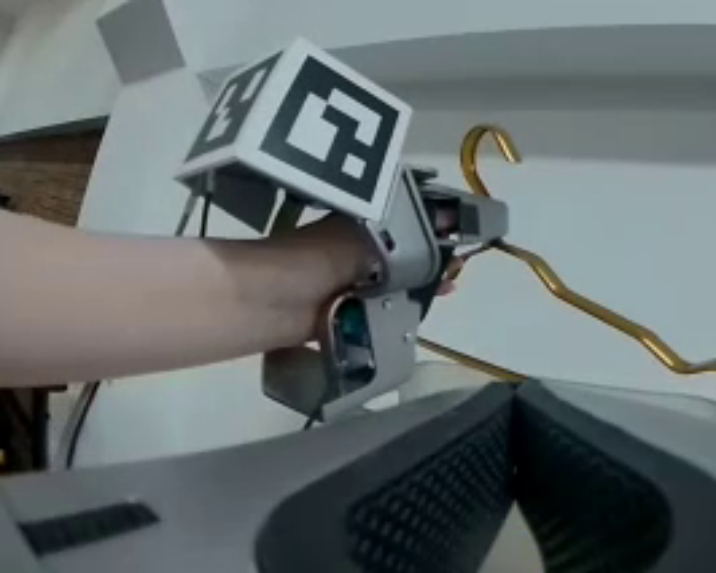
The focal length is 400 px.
[INFO] depth to the surface at column 456, row 63: 25.1in
[INFO] the surface at column 162, row 4 distance from the surface at column 604, row 151: 40.6in
[INFO] depth of the surface at column 464, row 351: 26.2in
[INFO] line length the surface at column 456, row 63 to the surface at column 464, row 351: 20.0in
